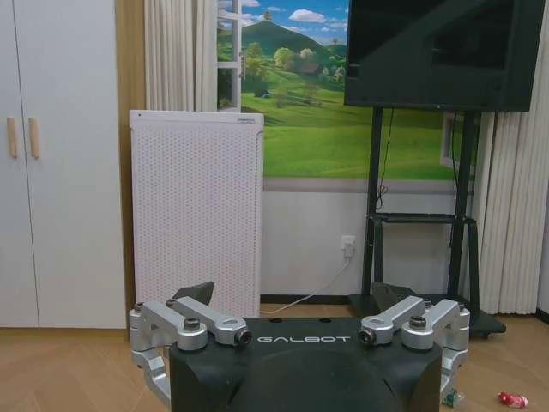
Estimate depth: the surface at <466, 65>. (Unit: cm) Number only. 164.6
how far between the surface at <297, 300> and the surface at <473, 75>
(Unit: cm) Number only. 154.2
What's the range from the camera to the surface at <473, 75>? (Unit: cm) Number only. 165.5
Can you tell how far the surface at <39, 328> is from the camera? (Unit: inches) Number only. 60.7
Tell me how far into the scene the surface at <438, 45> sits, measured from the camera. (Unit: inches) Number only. 63.9
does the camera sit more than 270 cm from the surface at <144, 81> nope
